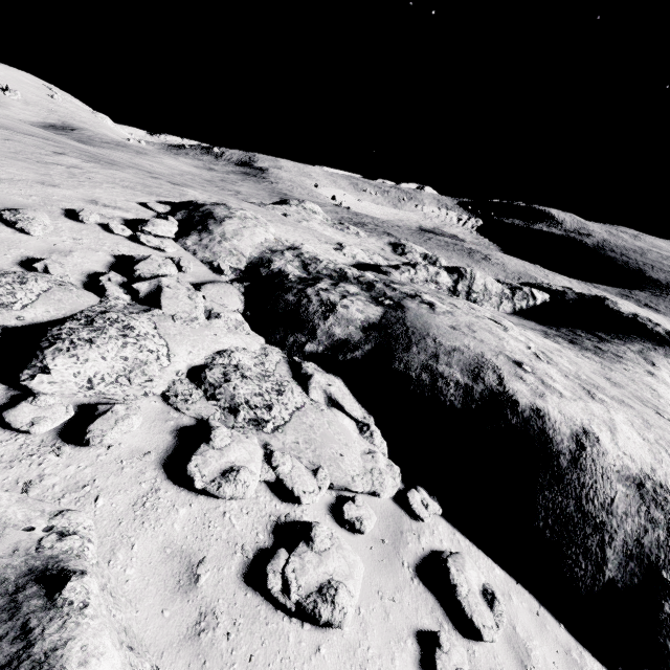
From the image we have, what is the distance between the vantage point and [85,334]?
433 cm

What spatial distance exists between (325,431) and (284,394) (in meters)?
0.88

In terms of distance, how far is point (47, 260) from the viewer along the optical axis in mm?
5590

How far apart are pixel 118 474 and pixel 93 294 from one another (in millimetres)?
3259

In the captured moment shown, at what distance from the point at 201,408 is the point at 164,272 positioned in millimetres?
3667

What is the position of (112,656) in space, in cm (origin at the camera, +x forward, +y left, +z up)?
(193, 128, -185)

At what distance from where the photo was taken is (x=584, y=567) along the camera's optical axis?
5352 millimetres

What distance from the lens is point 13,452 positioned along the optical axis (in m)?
3.22

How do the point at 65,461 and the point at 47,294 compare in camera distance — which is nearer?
the point at 65,461

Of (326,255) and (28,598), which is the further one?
(326,255)

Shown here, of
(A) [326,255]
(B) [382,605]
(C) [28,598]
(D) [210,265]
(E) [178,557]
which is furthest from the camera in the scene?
(A) [326,255]

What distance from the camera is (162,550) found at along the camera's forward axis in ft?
10.4

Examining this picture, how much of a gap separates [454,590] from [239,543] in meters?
2.89

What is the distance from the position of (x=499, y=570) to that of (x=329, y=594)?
141 inches

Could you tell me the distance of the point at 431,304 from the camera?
9195 mm

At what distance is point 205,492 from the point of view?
12.6 ft

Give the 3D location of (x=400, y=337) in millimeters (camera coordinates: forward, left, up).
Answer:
(7320, -1430, -57)

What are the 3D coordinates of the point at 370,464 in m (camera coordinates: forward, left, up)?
(5.23, -0.55, -2.02)

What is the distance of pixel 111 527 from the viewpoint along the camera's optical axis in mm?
3121

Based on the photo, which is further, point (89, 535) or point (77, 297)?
point (77, 297)

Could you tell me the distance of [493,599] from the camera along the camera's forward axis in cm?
447

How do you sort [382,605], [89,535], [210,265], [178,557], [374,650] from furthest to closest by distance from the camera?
1. [210,265]
2. [382,605]
3. [374,650]
4. [178,557]
5. [89,535]

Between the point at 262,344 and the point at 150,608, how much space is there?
445cm
